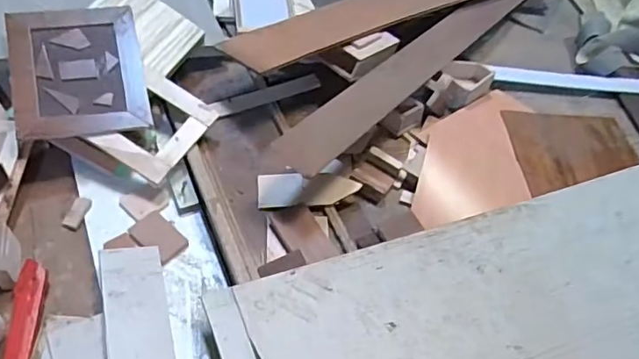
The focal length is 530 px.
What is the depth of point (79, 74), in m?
0.699
